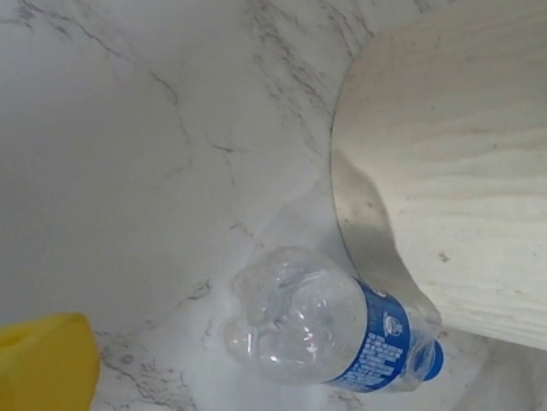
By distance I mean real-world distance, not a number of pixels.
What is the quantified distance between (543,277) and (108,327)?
193mm

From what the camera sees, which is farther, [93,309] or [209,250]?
[209,250]

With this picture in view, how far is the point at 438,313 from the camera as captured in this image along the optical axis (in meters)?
0.316

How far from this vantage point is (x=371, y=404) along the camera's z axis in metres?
0.348

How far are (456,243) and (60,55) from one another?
200mm

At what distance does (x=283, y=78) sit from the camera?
300mm

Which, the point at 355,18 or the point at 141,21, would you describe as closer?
the point at 141,21

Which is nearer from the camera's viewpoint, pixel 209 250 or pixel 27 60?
pixel 27 60

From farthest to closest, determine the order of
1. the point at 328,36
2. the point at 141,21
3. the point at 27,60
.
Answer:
the point at 328,36, the point at 141,21, the point at 27,60

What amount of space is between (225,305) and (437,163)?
0.419 ft

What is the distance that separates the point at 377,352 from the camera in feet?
0.856

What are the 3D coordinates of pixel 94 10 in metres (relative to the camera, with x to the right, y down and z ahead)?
(-0.075, -0.083, 0.230)

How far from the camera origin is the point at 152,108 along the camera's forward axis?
0.248 meters

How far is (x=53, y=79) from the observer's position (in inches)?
8.66

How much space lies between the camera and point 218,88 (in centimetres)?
27.1

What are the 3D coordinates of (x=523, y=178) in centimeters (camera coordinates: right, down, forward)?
(11.0, -1.2, 22.5)

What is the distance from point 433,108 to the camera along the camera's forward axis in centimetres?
26.5

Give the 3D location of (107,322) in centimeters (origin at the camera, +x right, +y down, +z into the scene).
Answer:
(-6.9, 4.9, 23.4)

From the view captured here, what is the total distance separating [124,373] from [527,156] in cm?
19.7

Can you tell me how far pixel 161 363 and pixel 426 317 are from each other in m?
0.153

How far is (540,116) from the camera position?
0.217 meters

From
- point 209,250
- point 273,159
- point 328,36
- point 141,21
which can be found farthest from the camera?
point 328,36

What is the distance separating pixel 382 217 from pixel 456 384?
0.657 feet
